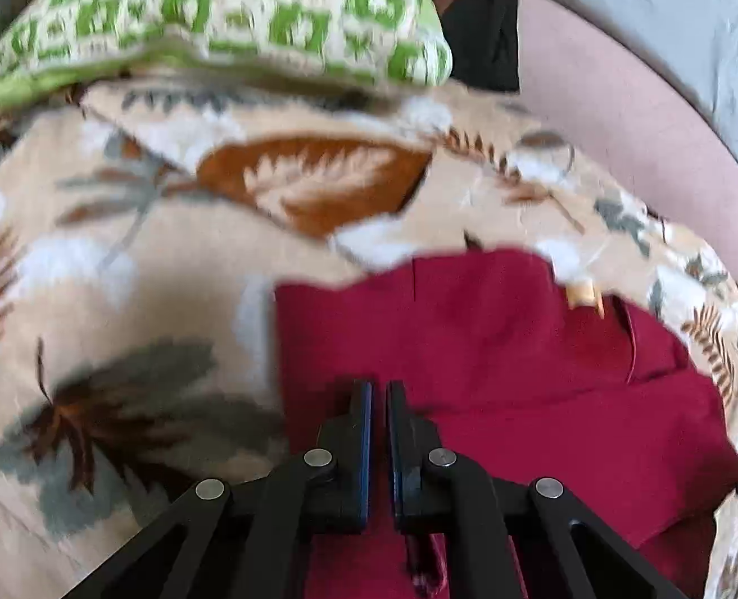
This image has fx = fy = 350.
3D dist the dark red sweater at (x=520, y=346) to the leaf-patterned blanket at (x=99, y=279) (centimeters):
24.0
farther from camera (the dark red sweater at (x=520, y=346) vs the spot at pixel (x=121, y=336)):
dark red sweater at (x=520, y=346)
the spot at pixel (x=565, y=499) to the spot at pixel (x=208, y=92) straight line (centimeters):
33.3
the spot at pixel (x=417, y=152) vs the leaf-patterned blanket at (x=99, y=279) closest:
leaf-patterned blanket at (x=99, y=279)
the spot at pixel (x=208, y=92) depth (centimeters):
23.1
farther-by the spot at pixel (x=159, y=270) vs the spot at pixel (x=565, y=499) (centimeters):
10.7
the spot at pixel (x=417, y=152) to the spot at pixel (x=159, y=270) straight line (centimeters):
19.6
